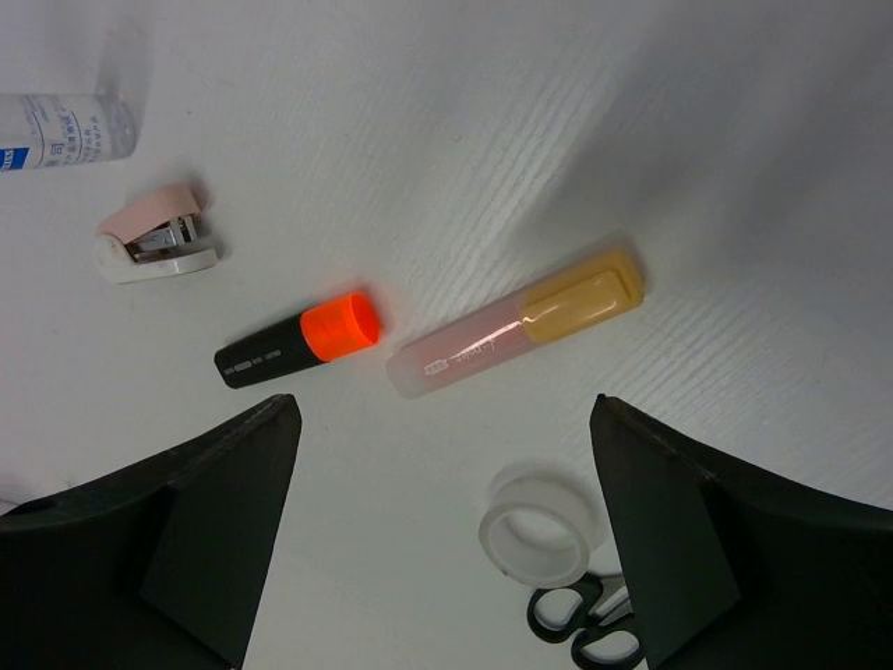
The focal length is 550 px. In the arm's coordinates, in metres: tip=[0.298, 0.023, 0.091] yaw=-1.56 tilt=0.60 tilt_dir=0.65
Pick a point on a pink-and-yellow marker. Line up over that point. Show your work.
Pink-and-yellow marker: at (516, 324)
Where the gripper would land: (519, 315)
Offset right in the image ≈ -0.001 m
Offset up in the image ≈ -0.005 m
Image right, in the arm's axes = (cos(yaw), sin(yaw)) = (cos(-1.56), sin(-1.56)) = (0.011, -1.000)
Image up, in the arm's axes = (-sin(yaw), cos(yaw)) = (1.000, 0.011)
Move = offset right * image right + offset up * image up = -0.001 * (0.011, -1.000) + (-0.005) * (1.000, 0.011) = (-0.005, 0.001) m
New position = tip + move = (0.298, 0.023) + (-0.005, 0.001) = (0.293, 0.024) m
Length of the move = sqrt((-0.005)^2 + 0.001^2) = 0.005 m
Lined up before the move (within 0.02 m)? 0.005 < 0.02, so yes
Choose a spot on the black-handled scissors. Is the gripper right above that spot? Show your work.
Black-handled scissors: at (592, 621)
Where the gripper would land: (519, 315)
Offset right in the image ≈ 0.041 m
Offset up in the image ≈ -0.162 m
Image right, in the arm's axes = (cos(yaw), sin(yaw)) = (cos(-1.56), sin(-1.56)) = (0.011, -1.000)
Image up, in the arm's axes = (-sin(yaw), cos(yaw)) = (1.000, 0.011)
Move = offset right * image right + offset up * image up = 0.041 * (0.011, -1.000) + (-0.162) * (1.000, 0.011) = (-0.162, -0.043) m
New position = tip + move = (0.298, 0.023) + (-0.162, -0.043) = (0.136, -0.020) m
Length of the move = sqrt((-0.162)^2 + (-0.043)^2) = 0.168 m
Lined up (within 0.02 m)? 0.168 >= 0.02, so no
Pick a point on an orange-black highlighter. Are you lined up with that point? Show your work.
Orange-black highlighter: at (300, 342)
Where the gripper would land: (519, 315)
Offset right in the image ≈ -0.105 m
Offset up in the image ≈ -0.028 m
Image right, in the arm's axes = (cos(yaw), sin(yaw)) = (cos(-1.56), sin(-1.56)) = (0.011, -1.000)
Image up, in the arm's axes = (-sin(yaw), cos(yaw)) = (1.000, 0.011)
Move = offset right * image right + offset up * image up = -0.105 * (0.011, -1.000) + (-0.028) * (1.000, 0.011) = (-0.029, 0.105) m
New position = tip + move = (0.298, 0.023) + (-0.029, 0.105) = (0.269, 0.128) m
Length of the move = sqrt((-0.029)^2 + 0.105^2) = 0.109 m
Lined up (within 0.02 m)? 0.109 >= 0.02, so no
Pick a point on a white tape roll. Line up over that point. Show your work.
White tape roll: at (544, 528)
Where the gripper would land: (519, 315)
Offset right in the image ≈ 0.014 m
Offset up in the image ≈ -0.113 m
Image right, in the arm's axes = (cos(yaw), sin(yaw)) = (cos(-1.56), sin(-1.56)) = (0.011, -1.000)
Image up, in the arm's axes = (-sin(yaw), cos(yaw)) = (1.000, 0.011)
Move = offset right * image right + offset up * image up = 0.014 * (0.011, -1.000) + (-0.113) * (1.000, 0.011) = (-0.113, -0.015) m
New position = tip + move = (0.298, 0.023) + (-0.113, -0.015) = (0.185, 0.008) m
Length of the move = sqrt((-0.113)^2 + (-0.015)^2) = 0.114 m
Lined up before the move (within 0.02 m)? 0.114 >= 0.02, so no
